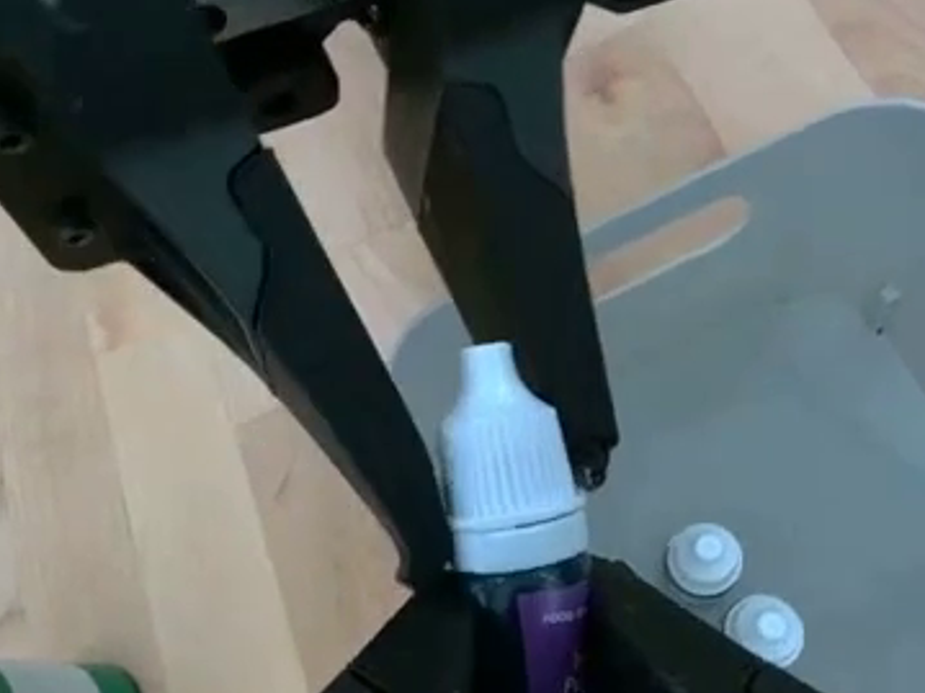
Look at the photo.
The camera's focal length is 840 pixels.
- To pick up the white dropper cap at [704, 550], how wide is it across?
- About 1.9 cm.
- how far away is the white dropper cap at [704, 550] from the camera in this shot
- About 22.1 cm.
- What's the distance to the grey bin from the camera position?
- Estimated at 23.1 cm.
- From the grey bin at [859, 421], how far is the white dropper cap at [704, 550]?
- Estimated: 5.9 cm.
